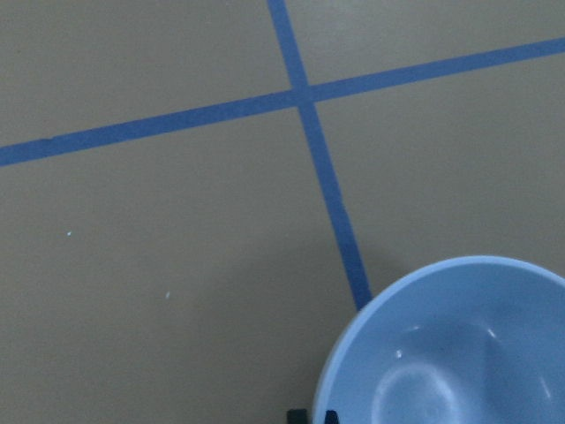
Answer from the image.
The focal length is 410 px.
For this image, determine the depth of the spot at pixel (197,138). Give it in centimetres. approximately 21.6 centimetres
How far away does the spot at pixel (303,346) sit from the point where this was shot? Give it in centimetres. approximately 20.3 centimetres
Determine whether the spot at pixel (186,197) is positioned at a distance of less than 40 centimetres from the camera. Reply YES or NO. YES
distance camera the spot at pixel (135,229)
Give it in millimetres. approximately 202 millimetres
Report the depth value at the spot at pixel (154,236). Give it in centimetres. approximately 20.3 centimetres
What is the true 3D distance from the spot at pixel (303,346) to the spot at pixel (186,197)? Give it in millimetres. approximately 95 millimetres
